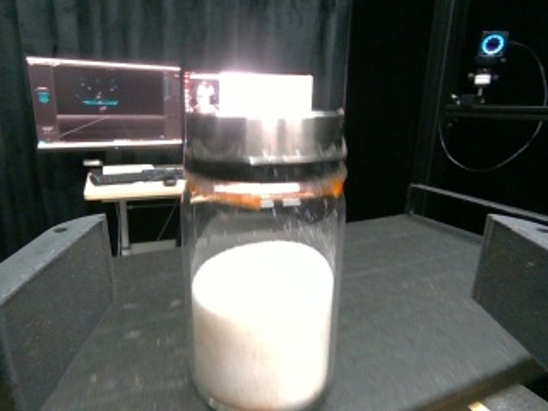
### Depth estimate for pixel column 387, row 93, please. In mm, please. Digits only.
1360

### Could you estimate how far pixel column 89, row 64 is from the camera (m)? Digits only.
1.622

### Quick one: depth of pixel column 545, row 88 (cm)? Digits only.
112.7

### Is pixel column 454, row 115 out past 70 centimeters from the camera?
Yes

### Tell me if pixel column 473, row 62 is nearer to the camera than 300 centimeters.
Yes

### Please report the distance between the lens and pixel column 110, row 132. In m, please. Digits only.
1.725

